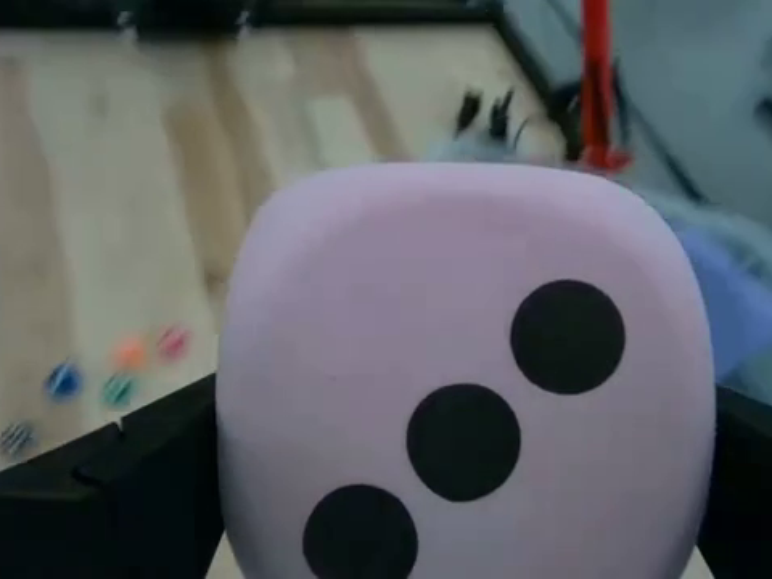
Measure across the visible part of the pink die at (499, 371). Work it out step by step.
Real size ≈ 7.6 cm
Edges: (219, 371), (711, 371)
Size in the image = 711 - 219 = 492 px
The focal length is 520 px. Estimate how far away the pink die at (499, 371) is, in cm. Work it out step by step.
Distance = focal length · real size / size in the image = 520 · 7.6 / 492 = 8.0 cm
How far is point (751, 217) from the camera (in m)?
2.04
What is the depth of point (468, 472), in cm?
7.7
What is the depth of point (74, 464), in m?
0.06
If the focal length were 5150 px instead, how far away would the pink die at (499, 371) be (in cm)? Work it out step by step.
Distance = focal length · real size / size in the image = 5150 · 7.6 / 492 = 79.6 cm
